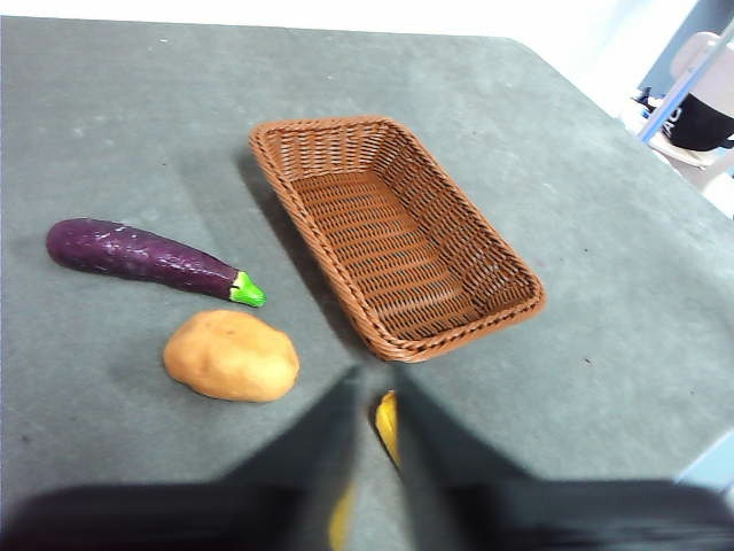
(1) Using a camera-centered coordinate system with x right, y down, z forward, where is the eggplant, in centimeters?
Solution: (-22.3, -2.5, 39.9)
